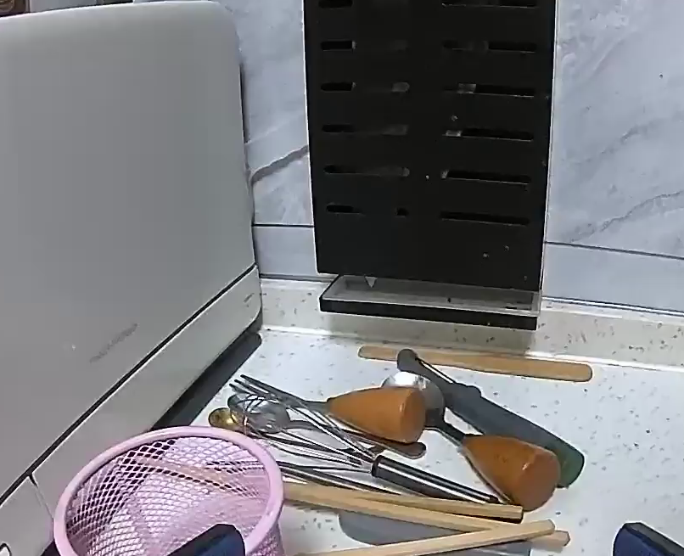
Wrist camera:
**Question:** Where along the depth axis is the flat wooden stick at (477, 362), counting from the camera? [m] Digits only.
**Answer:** 0.463

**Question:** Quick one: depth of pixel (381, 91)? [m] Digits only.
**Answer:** 0.400

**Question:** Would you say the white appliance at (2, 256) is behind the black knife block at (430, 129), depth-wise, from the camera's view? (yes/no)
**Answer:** No.

